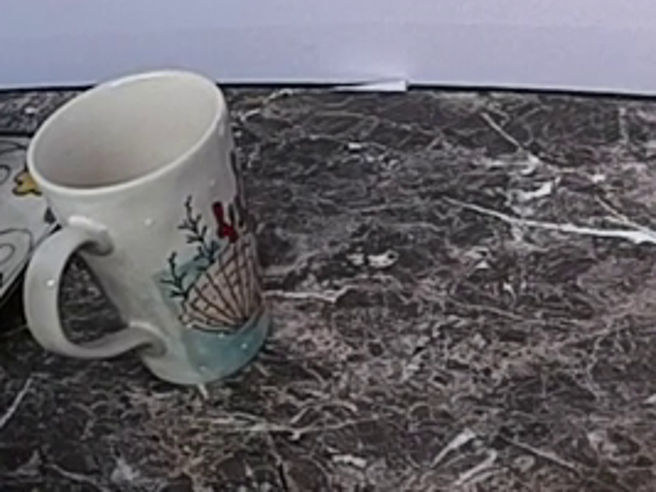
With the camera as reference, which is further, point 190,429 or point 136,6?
point 136,6

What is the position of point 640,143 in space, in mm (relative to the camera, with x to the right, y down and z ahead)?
(201, -64, 514)

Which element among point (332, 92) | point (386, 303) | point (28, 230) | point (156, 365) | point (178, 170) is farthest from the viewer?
point (332, 92)

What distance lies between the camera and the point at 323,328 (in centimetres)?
44.4

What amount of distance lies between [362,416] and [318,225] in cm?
14.5

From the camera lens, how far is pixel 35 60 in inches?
28.17

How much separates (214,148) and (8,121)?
39.3 cm

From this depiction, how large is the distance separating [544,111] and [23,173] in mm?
371

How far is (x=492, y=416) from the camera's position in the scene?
1.270 ft

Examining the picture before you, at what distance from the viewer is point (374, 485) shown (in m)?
0.369

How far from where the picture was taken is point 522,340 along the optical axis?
0.417 metres

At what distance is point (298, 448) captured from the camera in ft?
1.281

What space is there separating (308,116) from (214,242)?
24.2 centimetres

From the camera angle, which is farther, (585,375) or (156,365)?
(156,365)

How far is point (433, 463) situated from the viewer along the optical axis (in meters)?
0.373

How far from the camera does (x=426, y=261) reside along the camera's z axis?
1.537 feet

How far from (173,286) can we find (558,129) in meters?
0.291

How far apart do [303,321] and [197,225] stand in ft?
0.368

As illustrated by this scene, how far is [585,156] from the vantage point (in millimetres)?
513

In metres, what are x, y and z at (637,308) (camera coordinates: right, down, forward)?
(0.162, 0.031, 0.420)

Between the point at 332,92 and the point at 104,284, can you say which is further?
the point at 332,92

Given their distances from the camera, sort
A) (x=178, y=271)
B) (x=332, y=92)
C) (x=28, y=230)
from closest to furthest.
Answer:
1. (x=178, y=271)
2. (x=28, y=230)
3. (x=332, y=92)

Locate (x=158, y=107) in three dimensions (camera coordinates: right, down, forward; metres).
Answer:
(-0.080, -0.067, 0.395)
